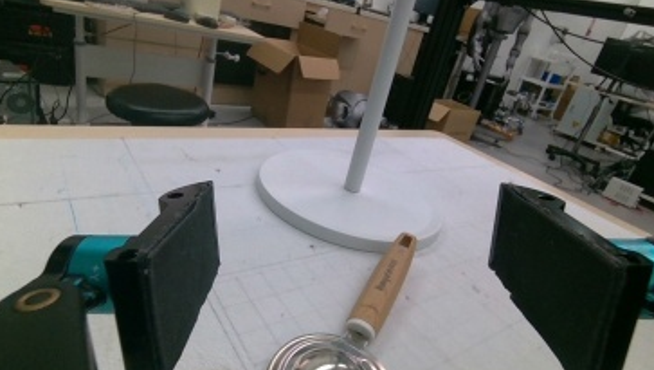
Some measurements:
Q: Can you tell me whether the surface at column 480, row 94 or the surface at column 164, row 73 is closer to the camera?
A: surface at column 164, row 73
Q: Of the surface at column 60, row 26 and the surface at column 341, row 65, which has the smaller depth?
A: surface at column 60, row 26
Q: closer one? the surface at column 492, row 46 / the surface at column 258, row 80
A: surface at column 258, row 80
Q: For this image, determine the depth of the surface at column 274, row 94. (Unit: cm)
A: 254
